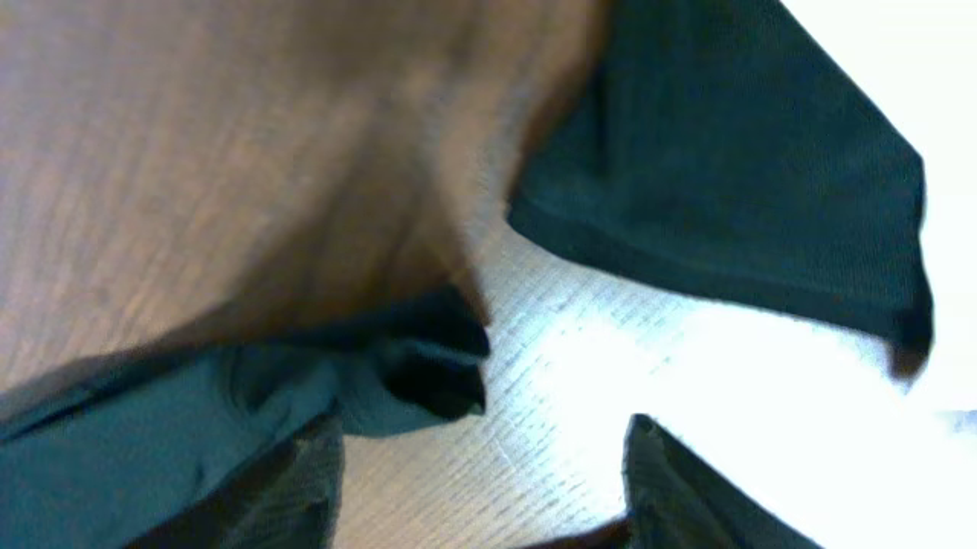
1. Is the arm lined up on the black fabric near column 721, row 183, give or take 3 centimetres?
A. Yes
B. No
B
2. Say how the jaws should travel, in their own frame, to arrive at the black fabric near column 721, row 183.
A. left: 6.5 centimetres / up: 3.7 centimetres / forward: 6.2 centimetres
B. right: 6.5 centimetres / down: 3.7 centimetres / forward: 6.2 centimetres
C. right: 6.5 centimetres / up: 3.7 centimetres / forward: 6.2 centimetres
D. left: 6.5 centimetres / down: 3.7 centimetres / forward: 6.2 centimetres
C
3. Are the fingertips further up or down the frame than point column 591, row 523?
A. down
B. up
B
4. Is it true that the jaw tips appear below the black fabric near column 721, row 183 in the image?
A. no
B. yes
B
